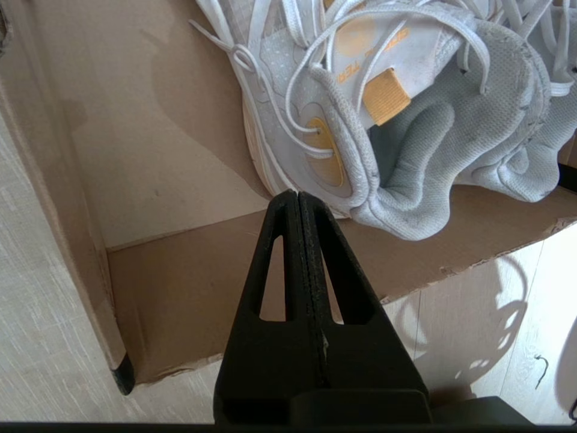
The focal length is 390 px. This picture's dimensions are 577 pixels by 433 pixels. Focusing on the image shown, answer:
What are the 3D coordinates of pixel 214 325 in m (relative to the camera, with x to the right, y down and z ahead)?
(-0.040, 0.058, 0.205)

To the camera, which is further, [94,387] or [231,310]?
[94,387]

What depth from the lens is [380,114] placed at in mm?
175

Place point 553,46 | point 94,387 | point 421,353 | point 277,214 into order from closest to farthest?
point 277,214 → point 553,46 → point 94,387 → point 421,353

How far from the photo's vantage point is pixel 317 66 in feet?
0.580

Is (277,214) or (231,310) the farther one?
(231,310)

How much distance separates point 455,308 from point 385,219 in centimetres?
35.6

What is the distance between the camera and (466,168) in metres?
0.241

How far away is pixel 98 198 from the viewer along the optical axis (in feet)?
0.836

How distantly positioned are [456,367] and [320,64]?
1.744 ft

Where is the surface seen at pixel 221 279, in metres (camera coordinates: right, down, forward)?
(-0.042, 0.039, 0.239)

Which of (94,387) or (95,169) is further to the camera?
(94,387)

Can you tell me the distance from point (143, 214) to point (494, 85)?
226mm

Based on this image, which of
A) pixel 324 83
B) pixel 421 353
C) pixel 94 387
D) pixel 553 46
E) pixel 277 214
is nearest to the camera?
pixel 277 214

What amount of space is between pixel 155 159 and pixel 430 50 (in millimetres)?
180

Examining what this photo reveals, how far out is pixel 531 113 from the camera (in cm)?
19.3

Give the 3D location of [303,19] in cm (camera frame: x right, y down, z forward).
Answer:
(0.7, -9.0, 17.9)

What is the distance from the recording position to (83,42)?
21.6 centimetres

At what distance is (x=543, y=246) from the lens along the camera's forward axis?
0.520 metres

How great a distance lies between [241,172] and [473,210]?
17.4 centimetres

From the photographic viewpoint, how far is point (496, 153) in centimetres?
22.1

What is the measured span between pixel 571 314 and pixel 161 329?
684mm

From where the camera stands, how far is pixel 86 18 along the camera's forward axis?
21.2 centimetres
